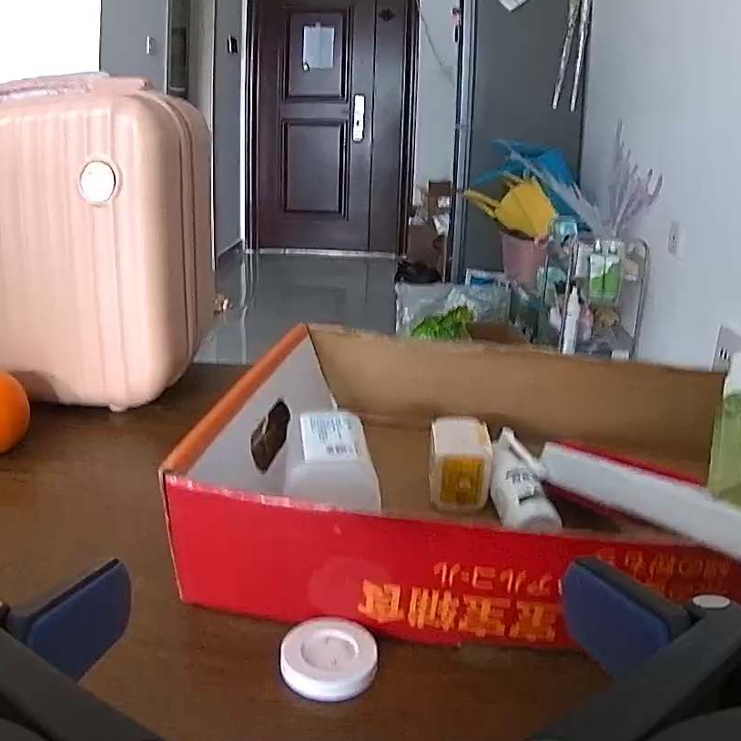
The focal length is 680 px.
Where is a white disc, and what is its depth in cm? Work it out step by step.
Position in the image: (326, 658)
Edges: (279, 660), (378, 660)
Size in the image = 378 - 279 = 99 px
Real size ≈ 4.0 cm
Depth = focal length * real size / size in the image = 680 * 4.0 / 99 = 27.5 cm
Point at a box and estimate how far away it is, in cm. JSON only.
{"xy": [441, 582], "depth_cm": 26.6}
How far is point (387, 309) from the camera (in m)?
3.52
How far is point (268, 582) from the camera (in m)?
0.29
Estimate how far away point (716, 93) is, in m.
1.37
